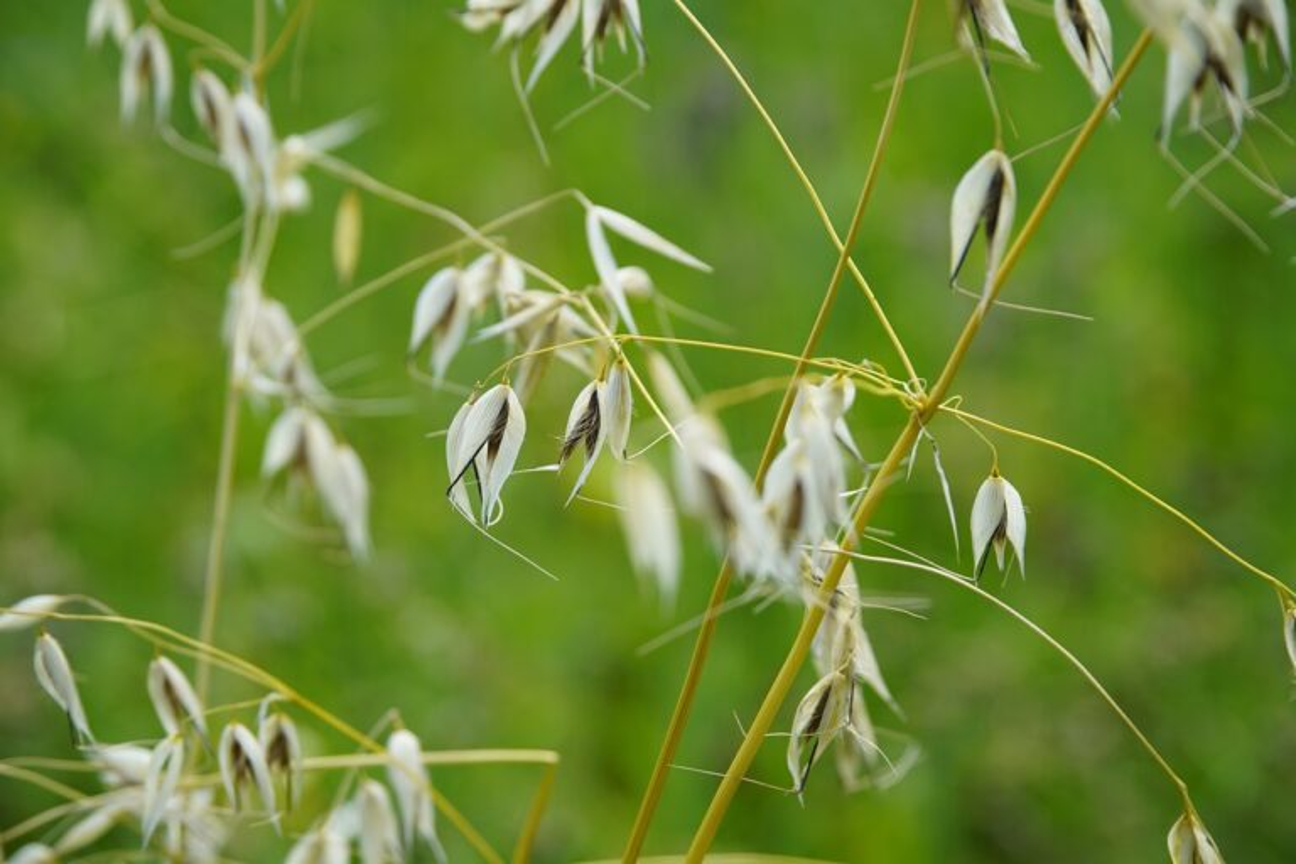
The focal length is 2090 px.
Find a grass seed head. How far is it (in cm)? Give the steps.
Pixel: (982, 211)
Edge pixels: (982, 291), (996, 149)
Size in pixels = √((996 − 982)² + (291 − 149)²) = 143 px
Real size ≈ 2.2 cm
Distance = focal length × real size ÷ size in pixels = 2090 × 2.2 ÷ 143 = 32.2 cm
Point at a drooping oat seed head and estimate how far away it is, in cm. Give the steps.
Pixel: (731, 505)
Edge pixels: (687, 422), (777, 579)
Size in pixels = √((777 − 687)² + (579 − 422)²) = 181 px
Real size ≈ 2.3 cm
Distance = focal length × real size ÷ size in pixels = 2090 × 2.3 ÷ 181 = 26.6 cm
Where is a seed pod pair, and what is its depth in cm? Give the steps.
Pixel: (599, 421)
Edge pixels: (567, 502), (625, 360)
Size in pixels = √((625 − 567)² + (502 − 360)²) = 153 px
Real size ≈ 2.3 cm
Distance = focal length × real size ÷ size in pixels = 2090 × 2.3 ÷ 153 = 31.4 cm
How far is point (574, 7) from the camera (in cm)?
34.2
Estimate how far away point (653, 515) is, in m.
0.280
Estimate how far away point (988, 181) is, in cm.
32.4
